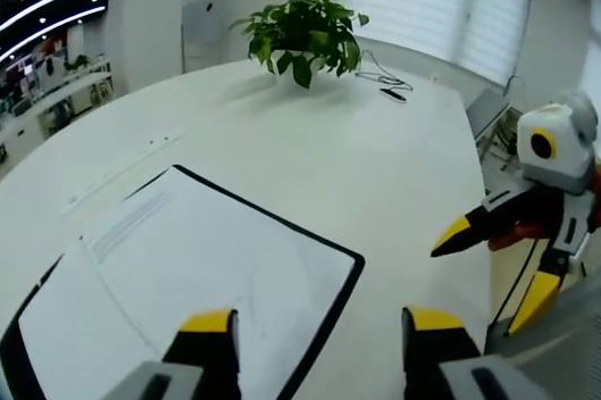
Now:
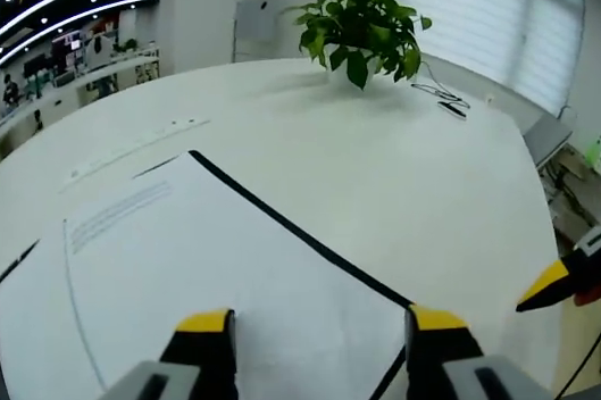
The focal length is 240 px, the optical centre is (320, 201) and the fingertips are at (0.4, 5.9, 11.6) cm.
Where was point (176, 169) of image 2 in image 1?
[167, 183]
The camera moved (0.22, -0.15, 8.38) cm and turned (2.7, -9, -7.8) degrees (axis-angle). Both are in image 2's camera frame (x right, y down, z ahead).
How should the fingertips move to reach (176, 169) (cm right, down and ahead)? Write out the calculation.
In image 1: (167, 183)
Lens distortion: too large to triangulate
Depth ≈ 23.4 cm
Right of the camera ≈ -16.1 cm
Down from the camera ≈ -3.5 cm
From the fingertips = (right, down, depth) - fingertips = (-16.1, -3.5, 23.4) - (0.4, 5.9, 11.6) = (-16.5, -9.4, 11.8) cm
Between the fingers? no
